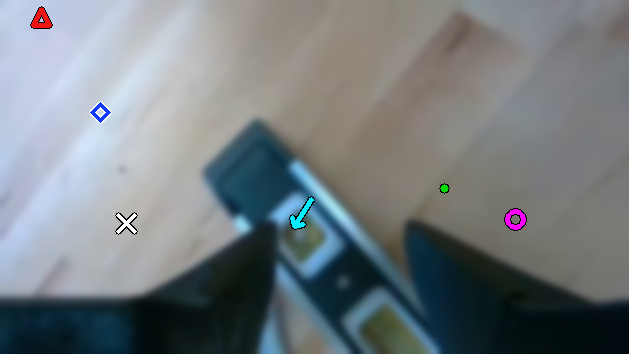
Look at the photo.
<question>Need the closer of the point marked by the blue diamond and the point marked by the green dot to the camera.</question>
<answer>The point marked by the green dot.</answer>
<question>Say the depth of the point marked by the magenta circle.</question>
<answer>12.9 cm.</answer>
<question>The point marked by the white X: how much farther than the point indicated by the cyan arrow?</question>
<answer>3.2 cm.</answer>
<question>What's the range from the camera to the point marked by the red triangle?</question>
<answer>21.3 cm.</answer>
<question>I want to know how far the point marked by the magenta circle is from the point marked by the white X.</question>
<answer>19.2 cm.</answer>
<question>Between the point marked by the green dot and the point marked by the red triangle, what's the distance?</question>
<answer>27.6 cm.</answer>
